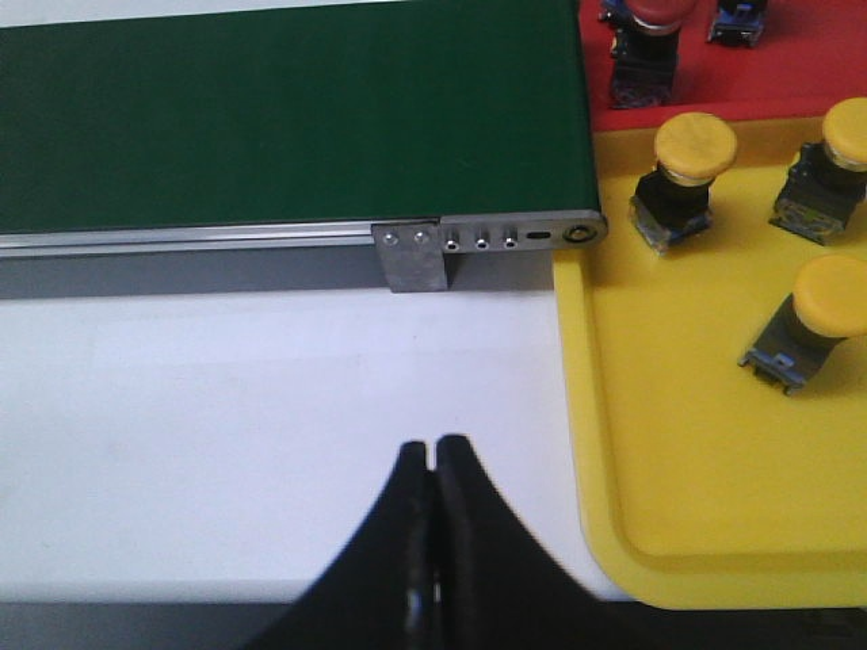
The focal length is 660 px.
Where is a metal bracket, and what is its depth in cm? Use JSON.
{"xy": [413, 249], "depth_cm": 33.9}
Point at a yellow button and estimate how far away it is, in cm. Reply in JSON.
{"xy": [829, 291], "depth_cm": 27.4}
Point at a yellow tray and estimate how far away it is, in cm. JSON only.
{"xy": [724, 486], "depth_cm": 31.7}
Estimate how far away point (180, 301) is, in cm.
40.0
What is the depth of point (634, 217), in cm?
38.0
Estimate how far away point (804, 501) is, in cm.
31.1
